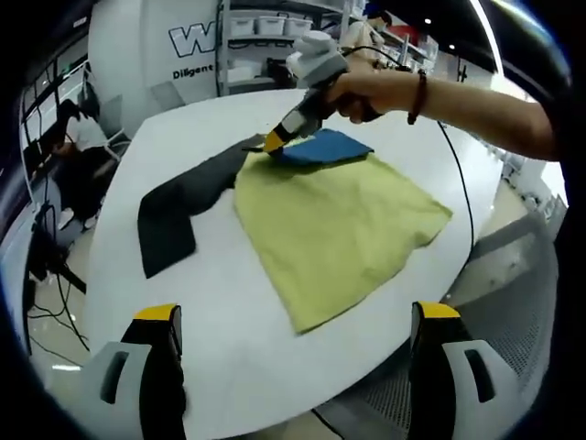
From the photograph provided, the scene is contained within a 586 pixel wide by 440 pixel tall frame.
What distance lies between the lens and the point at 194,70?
5.340 ft

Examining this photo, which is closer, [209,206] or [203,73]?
[209,206]

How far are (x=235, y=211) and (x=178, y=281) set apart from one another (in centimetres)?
13.4

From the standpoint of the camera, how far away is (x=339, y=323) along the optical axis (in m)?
0.182

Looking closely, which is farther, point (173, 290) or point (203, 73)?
point (203, 73)

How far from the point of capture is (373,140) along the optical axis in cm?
50.9

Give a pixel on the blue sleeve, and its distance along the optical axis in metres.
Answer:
(325, 148), 0.422 metres

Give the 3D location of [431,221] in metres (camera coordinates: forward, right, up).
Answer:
(0.295, 0.246, -0.002)

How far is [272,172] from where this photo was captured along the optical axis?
1.123ft

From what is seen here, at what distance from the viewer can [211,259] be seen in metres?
0.222

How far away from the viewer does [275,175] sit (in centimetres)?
33.7

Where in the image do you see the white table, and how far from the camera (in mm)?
(229, 321), 175 mm

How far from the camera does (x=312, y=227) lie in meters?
0.265

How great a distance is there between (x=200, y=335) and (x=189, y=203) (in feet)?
0.645

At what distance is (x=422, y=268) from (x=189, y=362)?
0.315m

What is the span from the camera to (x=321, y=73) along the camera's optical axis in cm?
18.8

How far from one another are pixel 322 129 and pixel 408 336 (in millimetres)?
524

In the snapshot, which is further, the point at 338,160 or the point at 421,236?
the point at 338,160

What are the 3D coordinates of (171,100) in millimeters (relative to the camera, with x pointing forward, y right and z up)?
(1335, -1230, 1170)

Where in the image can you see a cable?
[458,163]
